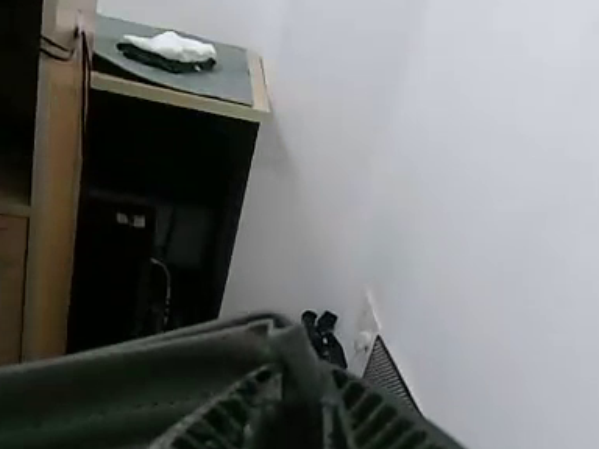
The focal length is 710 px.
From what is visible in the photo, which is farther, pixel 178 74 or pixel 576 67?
pixel 178 74

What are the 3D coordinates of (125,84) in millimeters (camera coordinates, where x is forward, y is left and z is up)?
(1167, 271, 218)

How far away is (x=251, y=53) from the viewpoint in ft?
4.963

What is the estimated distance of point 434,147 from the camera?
39.49 inches

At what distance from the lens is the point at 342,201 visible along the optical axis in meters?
1.316

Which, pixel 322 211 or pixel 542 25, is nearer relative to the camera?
pixel 542 25

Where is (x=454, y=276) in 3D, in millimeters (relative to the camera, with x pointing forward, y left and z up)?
(910, -203, -68)

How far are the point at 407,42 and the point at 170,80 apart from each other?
394 millimetres

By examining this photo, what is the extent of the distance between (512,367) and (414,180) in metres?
0.384

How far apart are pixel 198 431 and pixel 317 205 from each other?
129.8 centimetres

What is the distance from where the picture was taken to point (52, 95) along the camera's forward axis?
2.771ft

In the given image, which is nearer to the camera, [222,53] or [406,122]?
[406,122]

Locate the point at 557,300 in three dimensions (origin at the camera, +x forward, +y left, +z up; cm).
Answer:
(68.5, -25.7, -7.5)

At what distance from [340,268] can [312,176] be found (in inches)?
8.02

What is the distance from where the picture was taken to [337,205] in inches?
52.23

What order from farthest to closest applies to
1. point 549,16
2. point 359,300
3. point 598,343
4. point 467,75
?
point 359,300, point 467,75, point 549,16, point 598,343

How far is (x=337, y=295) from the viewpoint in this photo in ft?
4.411

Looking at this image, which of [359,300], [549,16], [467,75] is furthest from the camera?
[359,300]

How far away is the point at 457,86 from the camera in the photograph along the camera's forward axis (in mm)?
950

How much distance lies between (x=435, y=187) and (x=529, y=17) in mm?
272

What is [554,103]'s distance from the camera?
0.728 m

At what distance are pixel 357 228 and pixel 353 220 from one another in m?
0.020

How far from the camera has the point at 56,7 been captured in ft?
2.711
